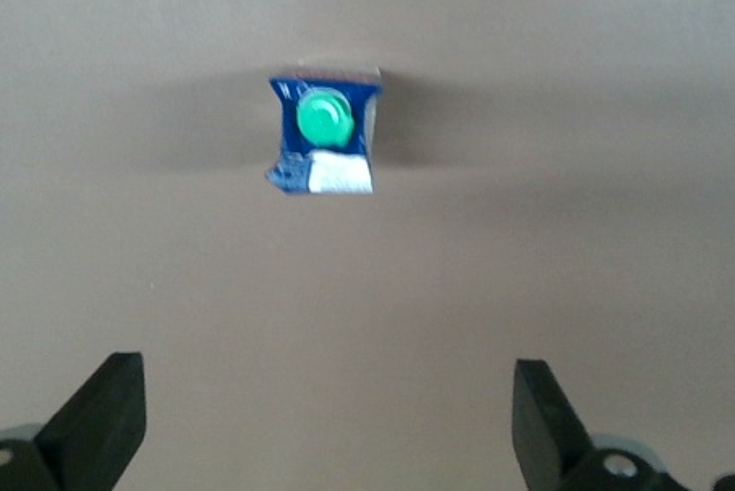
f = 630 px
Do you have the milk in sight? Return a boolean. true
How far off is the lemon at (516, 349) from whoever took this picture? not in view
